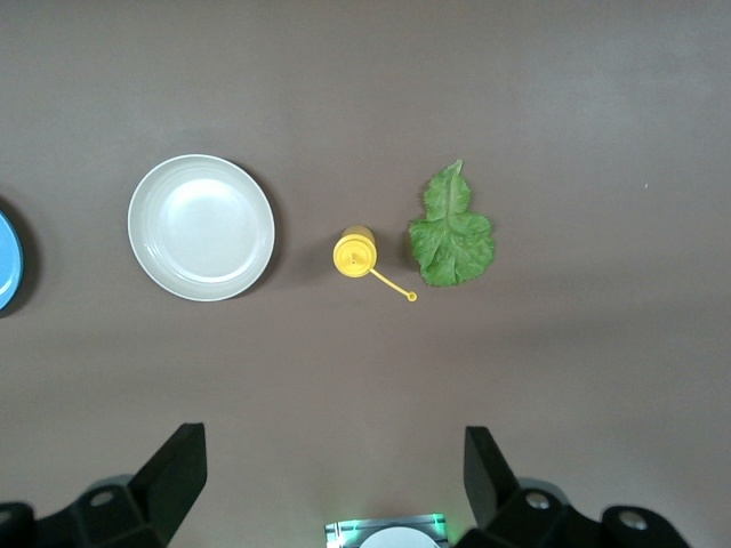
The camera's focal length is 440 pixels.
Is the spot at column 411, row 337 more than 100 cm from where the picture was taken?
no

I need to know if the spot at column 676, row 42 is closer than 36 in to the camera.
yes

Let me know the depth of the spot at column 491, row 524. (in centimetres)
That's 9.7 cm.

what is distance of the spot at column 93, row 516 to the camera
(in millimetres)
The camera is 99 mm from the spot at column 93, row 516.

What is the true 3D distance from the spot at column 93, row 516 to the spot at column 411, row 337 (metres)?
Close to 0.568 m.

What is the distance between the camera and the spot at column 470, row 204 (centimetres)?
I'd estimate 61.2 cm.

